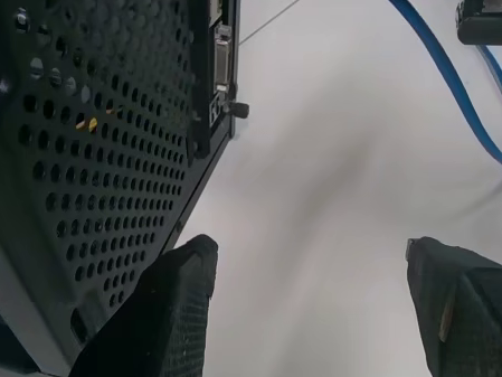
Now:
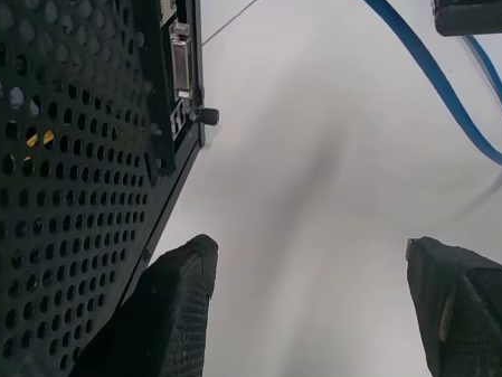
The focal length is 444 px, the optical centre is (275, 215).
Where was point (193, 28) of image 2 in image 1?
[233, 29]
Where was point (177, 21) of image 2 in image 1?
[221, 24]
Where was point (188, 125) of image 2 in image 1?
[221, 117]
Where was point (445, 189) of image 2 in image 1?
[452, 187]
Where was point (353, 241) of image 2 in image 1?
[364, 227]
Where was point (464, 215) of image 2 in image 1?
[468, 211]
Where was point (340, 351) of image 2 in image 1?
[346, 320]
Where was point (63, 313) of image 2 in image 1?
[115, 258]
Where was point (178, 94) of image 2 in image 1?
[216, 87]
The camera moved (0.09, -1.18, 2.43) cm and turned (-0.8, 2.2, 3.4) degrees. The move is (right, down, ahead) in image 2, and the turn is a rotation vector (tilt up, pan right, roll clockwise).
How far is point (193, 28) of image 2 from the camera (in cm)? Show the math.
In image 1: (233, 29)
Lens distortion: small
Corrected for the turn = (233, 29) rotated by (0.8, -2.2, -3.4) degrees = (204, 24)
Shift in x = 204 − 193 = 11 px
Pixels from centre = 204 − 275 = -71 px
Depth = (focal length × move right − pixels from centre × move ahead) ÷ shift = (444 × 0.09 − (-71) × 2.43) ÷ 11 = (39.96 − (-172.53)) ÷ 11 = 212.49 ÷ 11 = 19.3 cm
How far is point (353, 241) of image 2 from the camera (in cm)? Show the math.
In image 1: (364, 227)
Lens distortion: small
Corrected for the turn = (364, 227) rotated by (0.8, -2.2, -3.4) degrees = (347, 216)
Shift in y = 216 − 241 = -25 px
Pixels from centre = 216 − 215 = 1 px
Depth = (focal length × move down − pixels from centre × move ahead) ÷ shift = (444 × (-1.18) − 1 × 2.43) ÷ (-25) = (-523.92 − 2.43) ÷ (-25) = -526.35 ÷ (-25) = 21.1 cm
